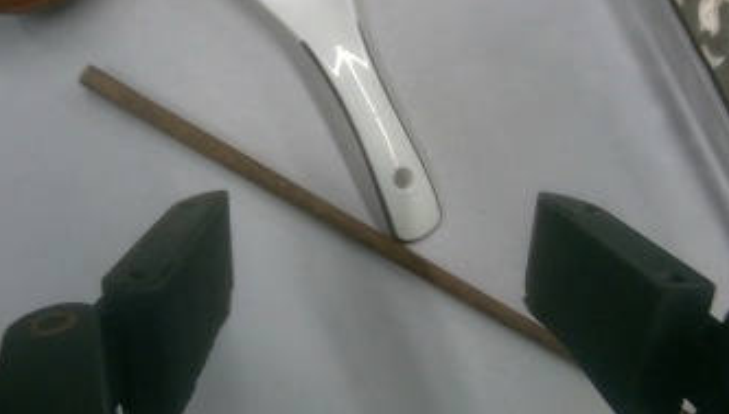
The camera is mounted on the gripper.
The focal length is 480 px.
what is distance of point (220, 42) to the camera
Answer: about 14.6 cm
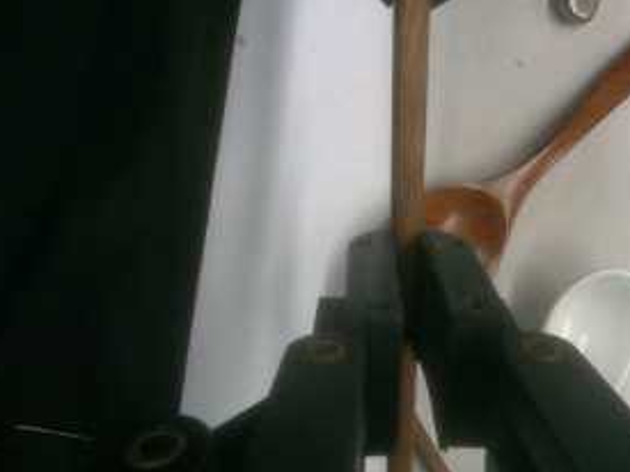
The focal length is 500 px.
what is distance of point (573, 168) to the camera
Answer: about 18.3 cm
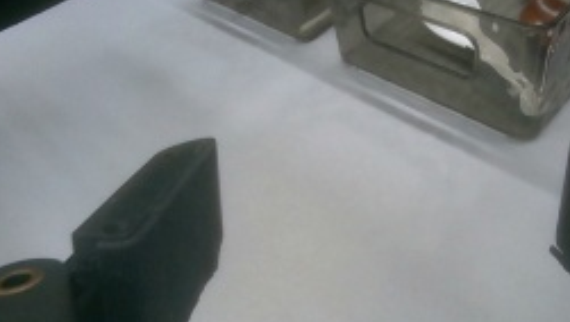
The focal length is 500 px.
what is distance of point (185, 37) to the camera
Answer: about 42.7 cm
